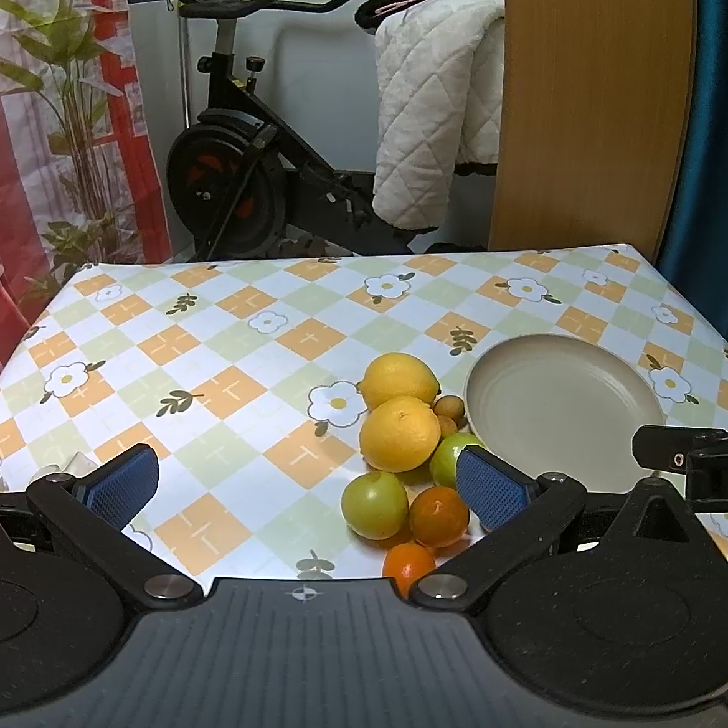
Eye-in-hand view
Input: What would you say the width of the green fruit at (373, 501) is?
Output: 4.5 cm
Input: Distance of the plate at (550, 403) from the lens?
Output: 38.5 cm
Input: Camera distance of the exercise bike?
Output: 128.9 cm
